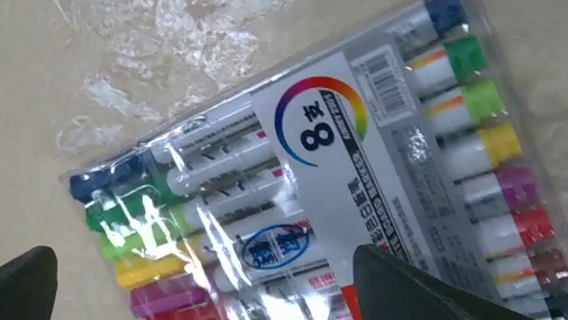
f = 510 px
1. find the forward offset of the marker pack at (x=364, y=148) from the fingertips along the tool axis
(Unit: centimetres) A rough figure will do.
2 cm more.
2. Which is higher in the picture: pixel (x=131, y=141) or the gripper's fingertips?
Pixel (x=131, y=141) is higher in the picture.
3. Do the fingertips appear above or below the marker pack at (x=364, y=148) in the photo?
In the photo, the fingertips are below the marker pack at (x=364, y=148).
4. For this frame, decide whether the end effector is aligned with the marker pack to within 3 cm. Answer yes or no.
no
